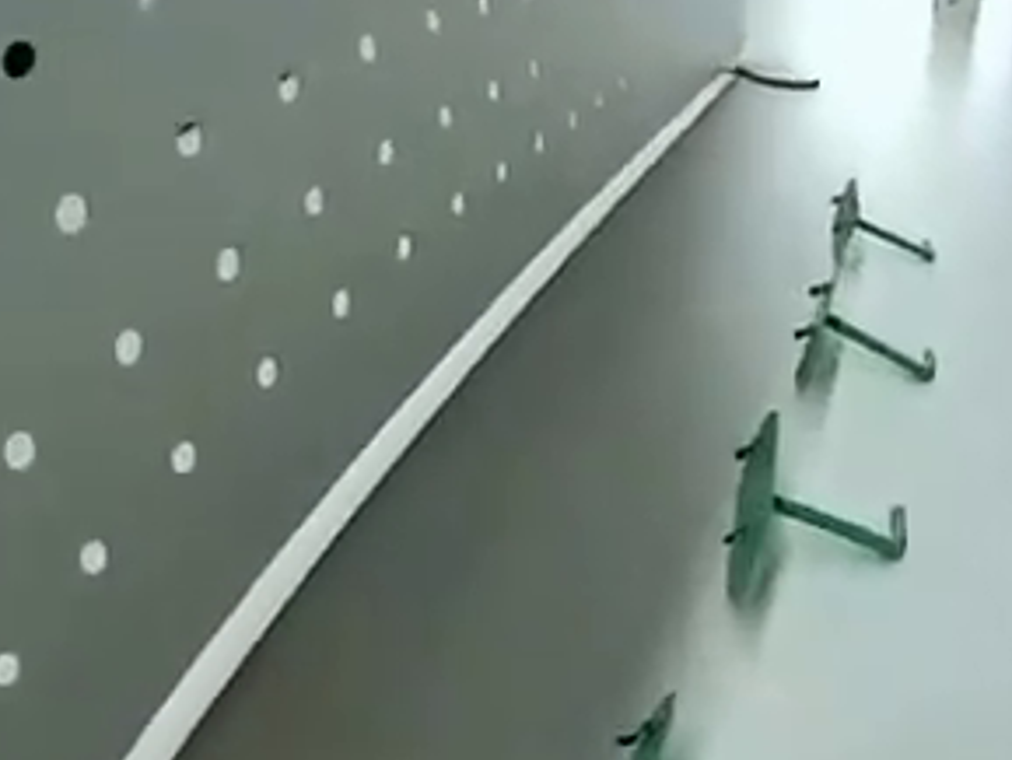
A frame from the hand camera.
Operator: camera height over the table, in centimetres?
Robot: It's 13.4 cm up.
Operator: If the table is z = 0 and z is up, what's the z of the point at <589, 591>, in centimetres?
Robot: Its height is 0.0 cm.
